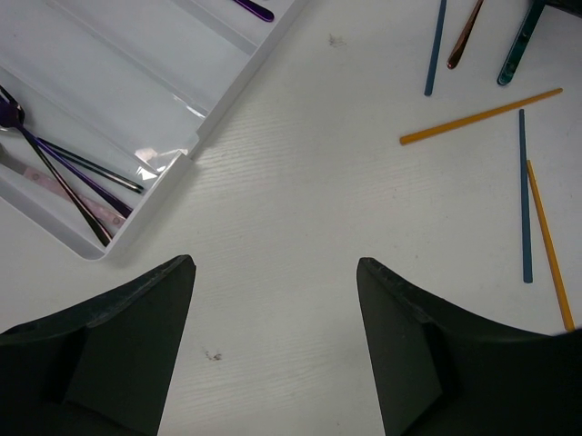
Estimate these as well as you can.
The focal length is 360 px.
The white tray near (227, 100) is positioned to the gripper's left.
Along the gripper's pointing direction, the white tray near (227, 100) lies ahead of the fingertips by 9 inches.
